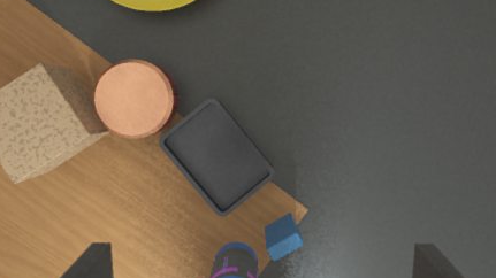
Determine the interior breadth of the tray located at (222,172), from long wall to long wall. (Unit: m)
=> about 0.07 m
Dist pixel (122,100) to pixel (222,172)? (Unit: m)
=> about 0.14 m
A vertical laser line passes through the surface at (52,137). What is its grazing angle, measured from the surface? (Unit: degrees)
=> about 90 degrees
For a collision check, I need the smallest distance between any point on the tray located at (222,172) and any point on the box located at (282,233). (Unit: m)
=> about 0.04 m
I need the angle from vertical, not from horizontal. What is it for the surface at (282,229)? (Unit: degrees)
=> about 0 degrees
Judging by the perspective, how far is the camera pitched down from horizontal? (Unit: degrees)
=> about 84 degrees
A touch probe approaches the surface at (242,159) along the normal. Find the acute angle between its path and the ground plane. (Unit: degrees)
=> about 90 degrees
